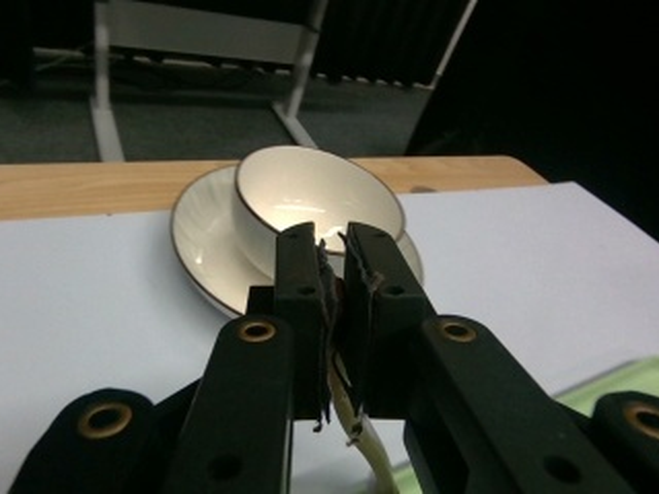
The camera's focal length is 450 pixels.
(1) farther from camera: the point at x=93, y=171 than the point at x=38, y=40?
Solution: no
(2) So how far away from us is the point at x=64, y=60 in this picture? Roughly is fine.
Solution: 164cm
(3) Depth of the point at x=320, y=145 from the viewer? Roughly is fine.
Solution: 178cm
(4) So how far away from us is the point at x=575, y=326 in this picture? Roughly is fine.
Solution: 39cm
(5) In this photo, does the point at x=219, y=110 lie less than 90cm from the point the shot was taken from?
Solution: no
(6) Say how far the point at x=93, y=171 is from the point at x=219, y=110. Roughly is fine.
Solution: 152cm
